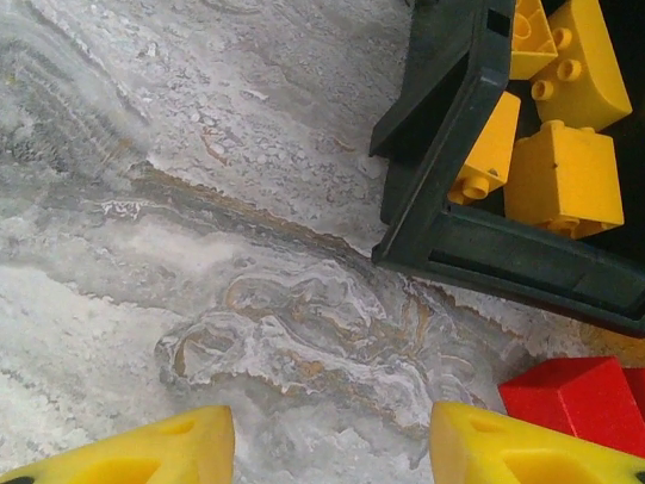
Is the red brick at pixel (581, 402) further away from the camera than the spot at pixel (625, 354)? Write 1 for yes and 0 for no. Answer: 0
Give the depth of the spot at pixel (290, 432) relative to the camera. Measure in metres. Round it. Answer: It's 0.16 m away.
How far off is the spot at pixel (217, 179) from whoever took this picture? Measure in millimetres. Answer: Estimated at 172 mm.
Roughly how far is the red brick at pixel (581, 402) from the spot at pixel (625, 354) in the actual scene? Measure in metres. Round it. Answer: About 0.07 m apart.
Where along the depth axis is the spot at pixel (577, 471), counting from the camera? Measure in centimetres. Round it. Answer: Its depth is about 7 cm.
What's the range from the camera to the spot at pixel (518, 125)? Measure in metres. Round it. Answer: I'd estimate 0.22 m.
